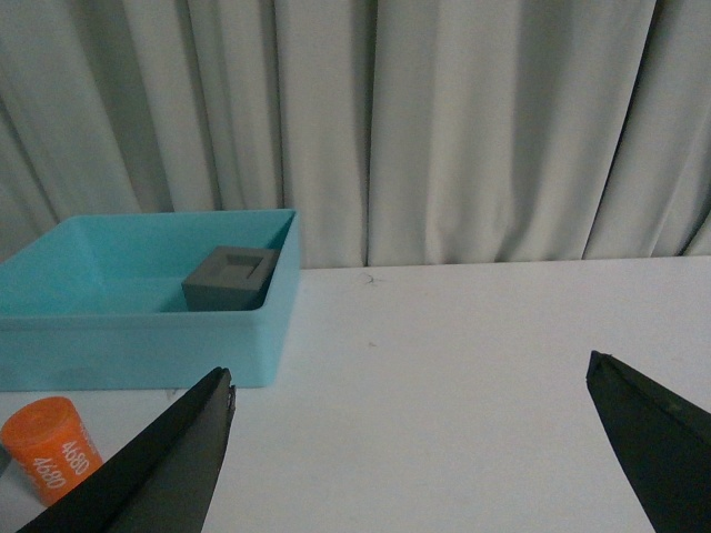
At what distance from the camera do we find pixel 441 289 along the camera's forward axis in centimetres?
61.1

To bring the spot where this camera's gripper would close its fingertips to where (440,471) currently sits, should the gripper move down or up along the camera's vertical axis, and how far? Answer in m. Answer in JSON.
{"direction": "down", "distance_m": 0.147}

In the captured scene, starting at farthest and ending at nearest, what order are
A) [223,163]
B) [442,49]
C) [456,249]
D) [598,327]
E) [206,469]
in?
[456,249], [223,163], [598,327], [442,49], [206,469]

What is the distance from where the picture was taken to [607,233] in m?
0.638

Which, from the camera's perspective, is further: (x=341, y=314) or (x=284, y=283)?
(x=341, y=314)

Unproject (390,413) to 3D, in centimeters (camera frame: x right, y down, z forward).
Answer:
(3.3, 13.8, 42.8)

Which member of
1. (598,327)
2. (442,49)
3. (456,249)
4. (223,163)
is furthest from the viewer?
(456,249)

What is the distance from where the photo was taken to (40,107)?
52.5cm

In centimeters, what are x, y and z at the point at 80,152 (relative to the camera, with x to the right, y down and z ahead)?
(-35.4, -15.3, 56.4)

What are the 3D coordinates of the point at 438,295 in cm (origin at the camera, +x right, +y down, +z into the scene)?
(11.1, 3.3, 59.8)

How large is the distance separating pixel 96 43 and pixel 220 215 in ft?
0.799

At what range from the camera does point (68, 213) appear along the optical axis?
0.610 meters

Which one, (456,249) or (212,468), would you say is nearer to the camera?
(212,468)

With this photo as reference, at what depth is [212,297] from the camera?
0.478 metres

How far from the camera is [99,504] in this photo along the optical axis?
0.205 ft

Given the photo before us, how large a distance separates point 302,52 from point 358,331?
0.331 metres

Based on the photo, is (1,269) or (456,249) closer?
(1,269)

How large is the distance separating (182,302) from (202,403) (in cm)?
55.2

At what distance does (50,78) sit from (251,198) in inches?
10.42

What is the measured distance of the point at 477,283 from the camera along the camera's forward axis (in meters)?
0.619

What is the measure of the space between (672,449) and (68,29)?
0.640 m

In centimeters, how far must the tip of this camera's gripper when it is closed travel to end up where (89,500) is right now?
6.0

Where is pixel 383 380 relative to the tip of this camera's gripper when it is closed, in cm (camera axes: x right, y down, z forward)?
(2.1, 9.2, 36.6)

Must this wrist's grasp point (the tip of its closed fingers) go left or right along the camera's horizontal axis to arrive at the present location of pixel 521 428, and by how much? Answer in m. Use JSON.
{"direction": "right", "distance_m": 0.146}

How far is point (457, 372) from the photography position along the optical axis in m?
0.473

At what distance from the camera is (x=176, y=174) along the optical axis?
57.2cm

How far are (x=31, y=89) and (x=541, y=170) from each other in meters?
0.635
